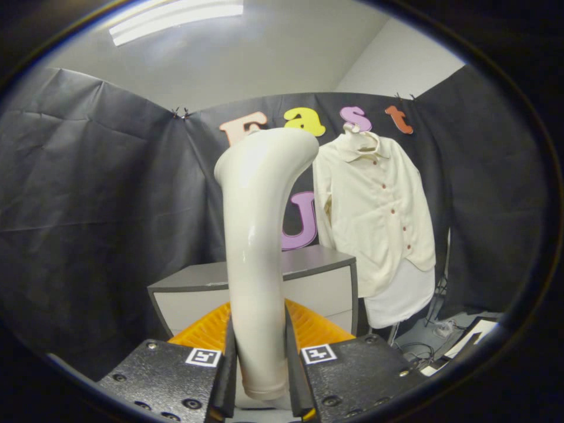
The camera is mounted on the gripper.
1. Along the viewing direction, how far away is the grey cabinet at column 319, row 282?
About 396 millimetres.
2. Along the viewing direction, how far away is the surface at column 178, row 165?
About 798 millimetres.
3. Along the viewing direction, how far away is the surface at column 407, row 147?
About 1006 millimetres.
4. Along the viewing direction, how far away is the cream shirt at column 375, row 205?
About 577 millimetres.
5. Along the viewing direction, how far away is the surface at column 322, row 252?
About 557 millimetres.
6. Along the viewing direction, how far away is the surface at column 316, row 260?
About 470 millimetres.
